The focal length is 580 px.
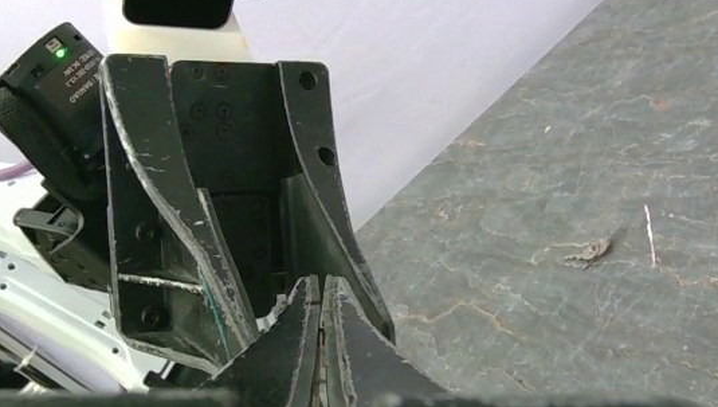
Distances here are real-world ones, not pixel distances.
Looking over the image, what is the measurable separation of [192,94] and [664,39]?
0.585m

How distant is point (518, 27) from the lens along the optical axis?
0.854 metres

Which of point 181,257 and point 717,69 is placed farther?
point 717,69

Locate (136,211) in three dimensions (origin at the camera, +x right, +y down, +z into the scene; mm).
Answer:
(-78, 3, 197)

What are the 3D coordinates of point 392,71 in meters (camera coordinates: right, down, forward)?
(0.045, -0.182, 0.817)

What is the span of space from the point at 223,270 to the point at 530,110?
617mm

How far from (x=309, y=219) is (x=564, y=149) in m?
0.475

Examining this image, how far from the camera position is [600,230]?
1.619ft

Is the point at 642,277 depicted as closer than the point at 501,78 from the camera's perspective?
Yes

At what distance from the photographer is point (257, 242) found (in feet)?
0.734

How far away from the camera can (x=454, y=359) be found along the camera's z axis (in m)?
0.495

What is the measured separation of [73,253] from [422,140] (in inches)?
23.79

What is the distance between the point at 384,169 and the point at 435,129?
9.5cm

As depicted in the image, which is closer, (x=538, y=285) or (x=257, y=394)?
(x=257, y=394)

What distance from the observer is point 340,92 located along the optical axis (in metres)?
0.801

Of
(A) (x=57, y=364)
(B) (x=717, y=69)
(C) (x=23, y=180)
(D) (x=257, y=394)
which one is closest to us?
(D) (x=257, y=394)

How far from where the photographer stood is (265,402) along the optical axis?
0.071 metres

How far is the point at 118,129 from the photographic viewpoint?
185 mm

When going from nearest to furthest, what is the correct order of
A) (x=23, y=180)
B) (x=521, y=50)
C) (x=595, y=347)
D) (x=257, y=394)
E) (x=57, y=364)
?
(x=257, y=394), (x=23, y=180), (x=595, y=347), (x=57, y=364), (x=521, y=50)

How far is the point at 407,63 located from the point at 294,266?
25.69 inches

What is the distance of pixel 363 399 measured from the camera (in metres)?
0.073

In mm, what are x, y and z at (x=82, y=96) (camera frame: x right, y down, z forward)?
(-127, -49, 260)

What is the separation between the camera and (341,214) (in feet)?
0.642
